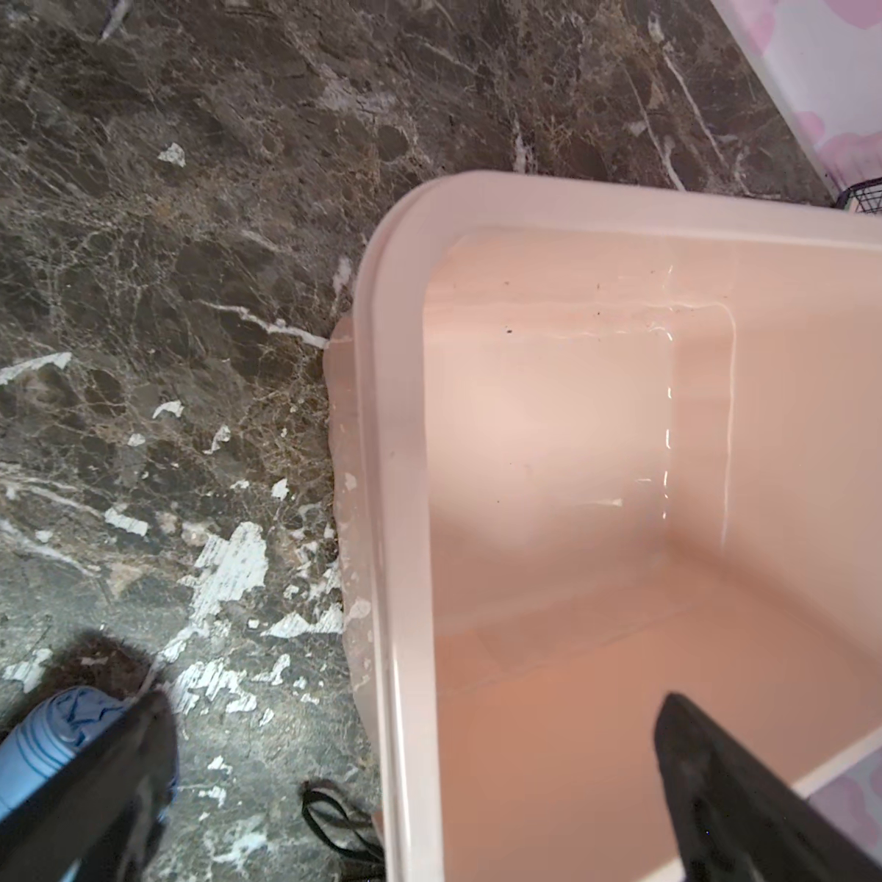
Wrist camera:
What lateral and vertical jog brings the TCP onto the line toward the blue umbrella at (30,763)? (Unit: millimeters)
Roughly 142 mm to the left and 95 mm down.
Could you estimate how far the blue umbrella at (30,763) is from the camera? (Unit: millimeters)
Approximately 183 mm.
